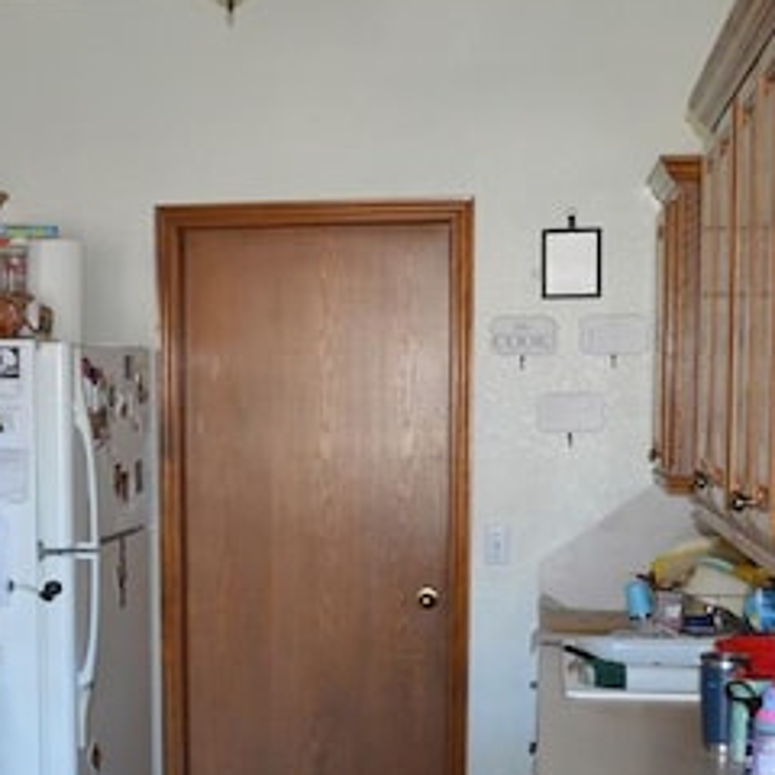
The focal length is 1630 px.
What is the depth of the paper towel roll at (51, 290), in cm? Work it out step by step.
Edge pixels: (55, 237), (55, 340)
True size ~ 27.8 cm
Size in pixels = 340 - 237 = 103 px
Distance = focal length * true size / size in pixels = 1630 * 27.8 / 103 = 439.9 cm
